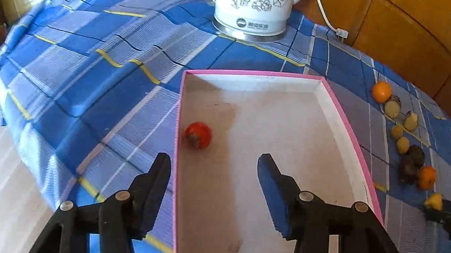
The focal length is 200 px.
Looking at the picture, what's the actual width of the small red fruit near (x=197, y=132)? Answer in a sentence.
Width-wise, the small red fruit near (x=197, y=132) comes in at 2.3 cm.
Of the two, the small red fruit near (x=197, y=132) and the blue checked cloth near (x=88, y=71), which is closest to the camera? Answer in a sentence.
Looking at the small red fruit near (x=197, y=132) and the blue checked cloth near (x=88, y=71), the camera sits closer to the small red fruit.
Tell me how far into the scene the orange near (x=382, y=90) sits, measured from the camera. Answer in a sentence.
The image puts the orange near (x=382, y=90) at a depth of 25.6 cm.
